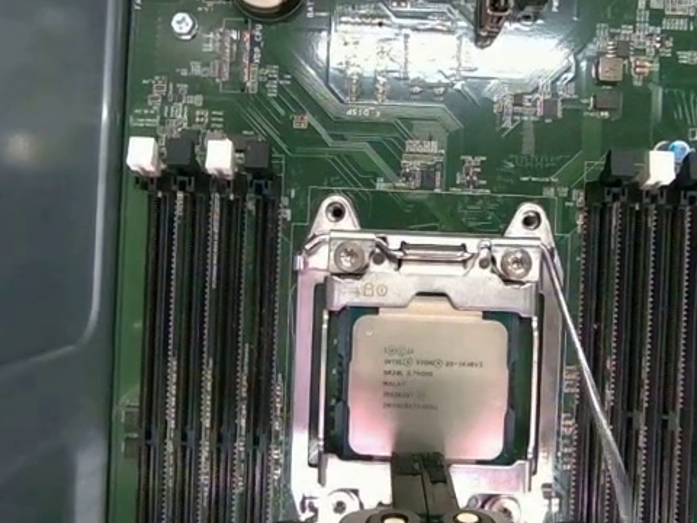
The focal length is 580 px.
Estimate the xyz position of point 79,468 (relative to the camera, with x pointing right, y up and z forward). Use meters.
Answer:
(-0.074, -0.057, 0.165)

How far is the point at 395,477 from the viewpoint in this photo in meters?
0.15

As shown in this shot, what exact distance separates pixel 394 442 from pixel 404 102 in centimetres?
9.5

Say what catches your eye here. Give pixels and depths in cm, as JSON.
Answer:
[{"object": "thin locking lever", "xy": [603, 427], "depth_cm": 16.0}, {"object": "cpu cover", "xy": [310, 375], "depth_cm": 16.6}]

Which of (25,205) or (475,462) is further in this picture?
(475,462)

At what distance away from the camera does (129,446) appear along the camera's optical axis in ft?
0.56

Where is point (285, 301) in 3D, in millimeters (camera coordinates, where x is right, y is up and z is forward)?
(-18, -11, 166)

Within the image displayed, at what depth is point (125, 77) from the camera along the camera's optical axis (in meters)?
0.17

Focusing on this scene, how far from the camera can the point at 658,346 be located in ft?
0.51

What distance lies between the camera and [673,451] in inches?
6.21

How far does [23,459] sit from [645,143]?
0.591 feet

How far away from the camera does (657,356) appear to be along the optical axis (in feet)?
0.51

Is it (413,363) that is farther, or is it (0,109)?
(413,363)

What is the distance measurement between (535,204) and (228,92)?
94 millimetres

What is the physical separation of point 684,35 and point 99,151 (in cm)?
17.0

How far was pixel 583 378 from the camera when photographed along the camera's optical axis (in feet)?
0.53

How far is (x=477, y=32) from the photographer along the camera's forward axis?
0.16 m
